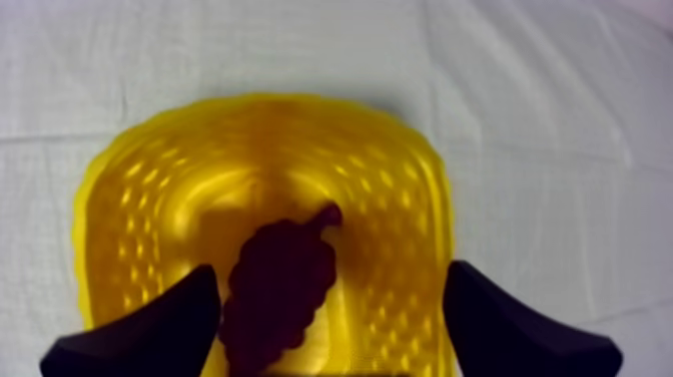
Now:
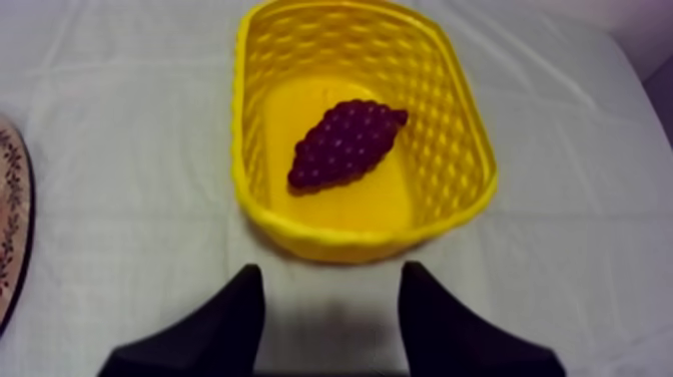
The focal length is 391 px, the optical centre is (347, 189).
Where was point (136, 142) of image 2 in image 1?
[36, 266]
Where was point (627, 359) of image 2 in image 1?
out of view
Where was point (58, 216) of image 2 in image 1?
out of view
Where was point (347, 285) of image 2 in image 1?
out of view
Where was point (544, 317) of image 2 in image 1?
out of view
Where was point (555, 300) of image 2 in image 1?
out of view
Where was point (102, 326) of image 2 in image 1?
out of view
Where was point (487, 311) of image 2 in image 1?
out of view
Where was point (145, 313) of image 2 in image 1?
out of view
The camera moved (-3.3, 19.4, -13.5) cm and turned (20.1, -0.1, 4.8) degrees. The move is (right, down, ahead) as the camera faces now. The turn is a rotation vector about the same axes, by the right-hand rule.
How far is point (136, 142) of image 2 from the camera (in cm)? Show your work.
Same point in image 1: (36, 266)
Lens distortion: too large to triangulate
Depth ≈ 32.0 cm
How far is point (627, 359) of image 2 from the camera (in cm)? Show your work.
Same point in image 1: out of view, so can't triangulate
Depth ≈ 32.6 cm
